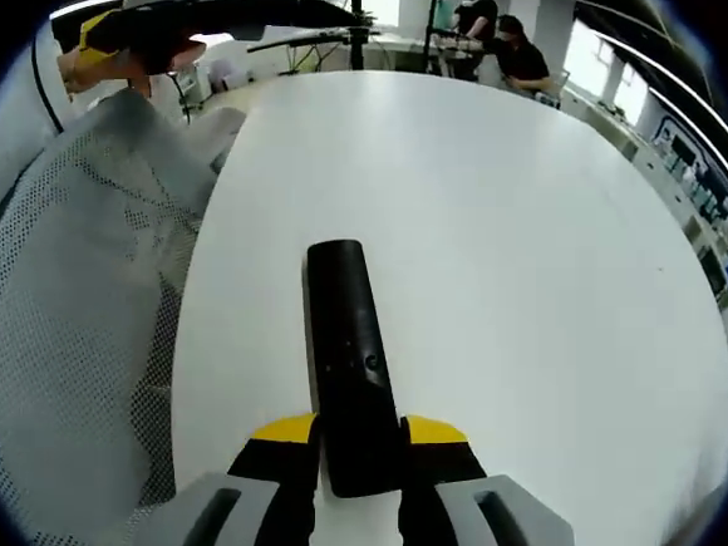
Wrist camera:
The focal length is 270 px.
[INFO] front-most of the surface at (x=383, y=127), the remote @ (x=349, y=355): The remote @ (x=349, y=355)
[INFO] real distance the remote @ (x=349, y=355) to the surface at (x=232, y=118): 887 millimetres
[INFO] the surface at (x=473, y=355) depth estimate: 152 millimetres
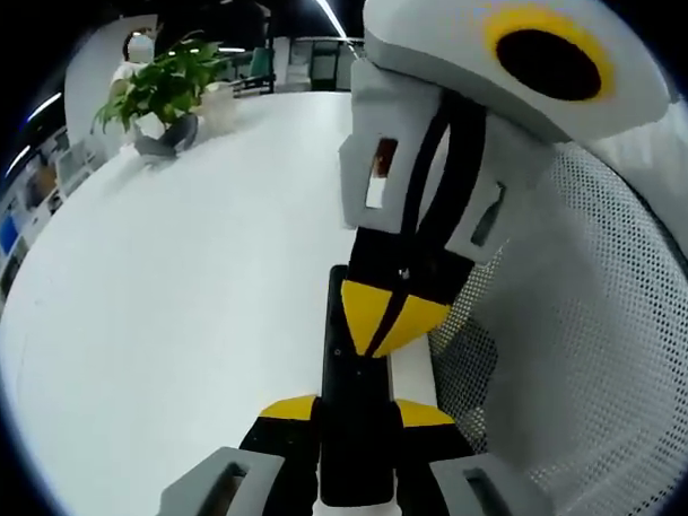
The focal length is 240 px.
[INFO] front-most of the surface at (x=371, y=131), the surface at (x=156, y=277): The surface at (x=371, y=131)
[INFO] real distance the plastic remote control @ (x=355, y=419) to the surface at (x=371, y=131): 122 millimetres
[INFO] the surface at (x=314, y=376) depth estimate: 136 millimetres
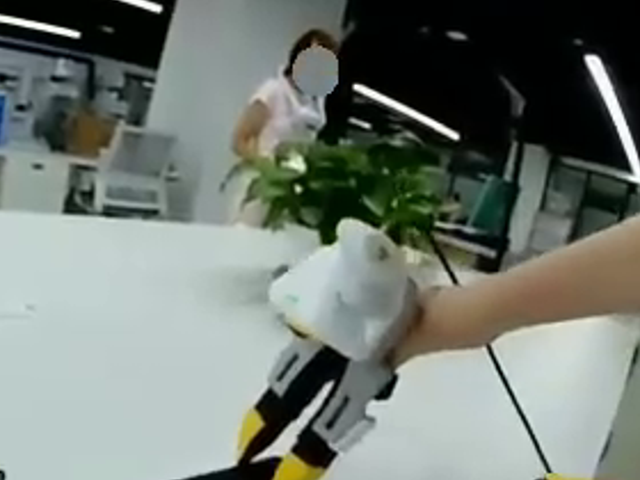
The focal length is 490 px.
[INFO] front-most of the surface at (x=282, y=60), the plant @ (x=344, y=188): The plant @ (x=344, y=188)
[INFO] real distance the surface at (x=117, y=284) to the plant @ (x=344, y=188): 393 millimetres
[INFO] the surface at (x=318, y=291) depth estimate: 283 millimetres
